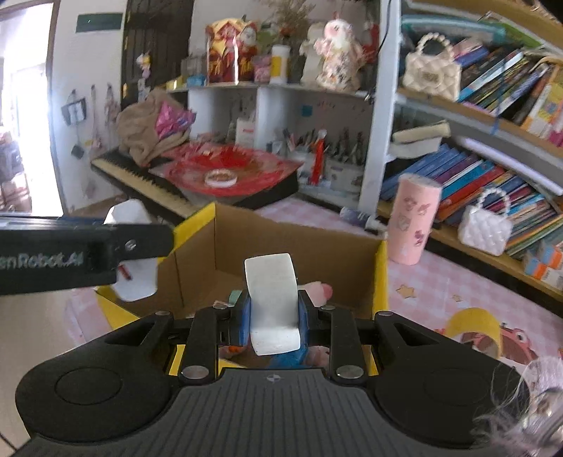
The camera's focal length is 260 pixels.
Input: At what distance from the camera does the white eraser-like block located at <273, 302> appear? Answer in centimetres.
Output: Maybe 12.5 cm.
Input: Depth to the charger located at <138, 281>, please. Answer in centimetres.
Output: About 13.7 cm.
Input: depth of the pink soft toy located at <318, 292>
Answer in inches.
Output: Approximately 10.8 in.
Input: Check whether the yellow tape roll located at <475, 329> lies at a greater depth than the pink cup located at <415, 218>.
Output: no
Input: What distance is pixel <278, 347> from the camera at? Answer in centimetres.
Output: Maybe 12.2 cm.
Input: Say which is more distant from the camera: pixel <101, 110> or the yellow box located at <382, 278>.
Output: My answer is pixel <101, 110>.
